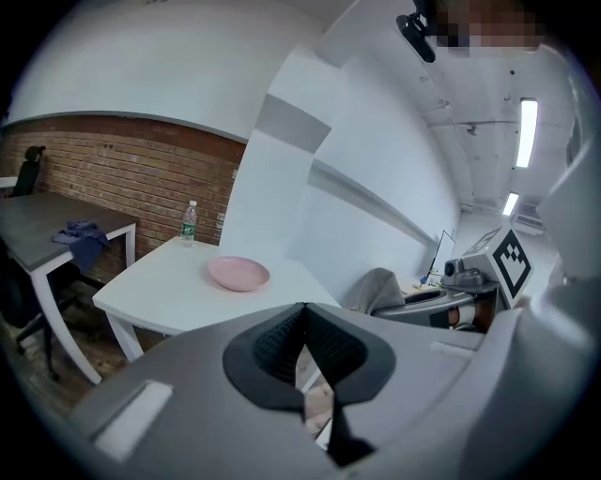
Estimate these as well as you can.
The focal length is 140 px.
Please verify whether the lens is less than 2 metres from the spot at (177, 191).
yep
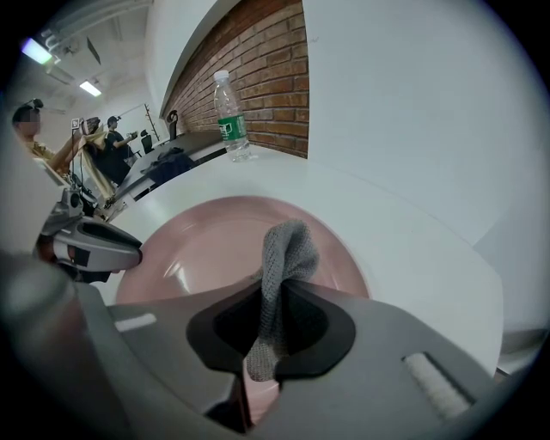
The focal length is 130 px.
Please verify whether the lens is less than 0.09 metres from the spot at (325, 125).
nope
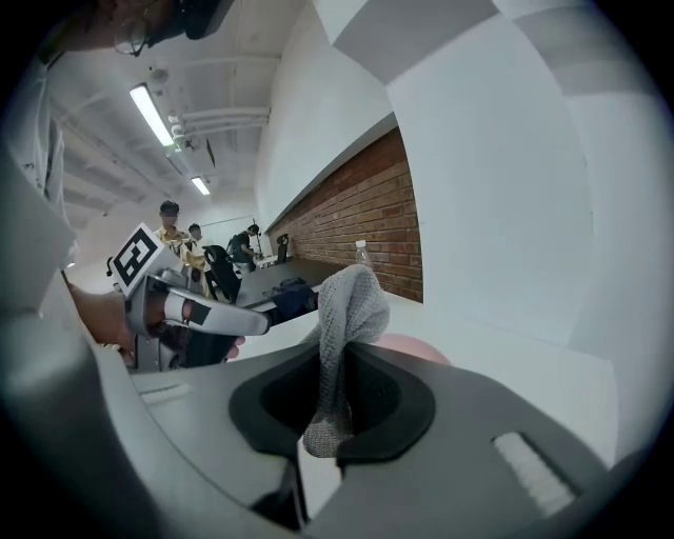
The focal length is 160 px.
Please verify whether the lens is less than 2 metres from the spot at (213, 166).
nope
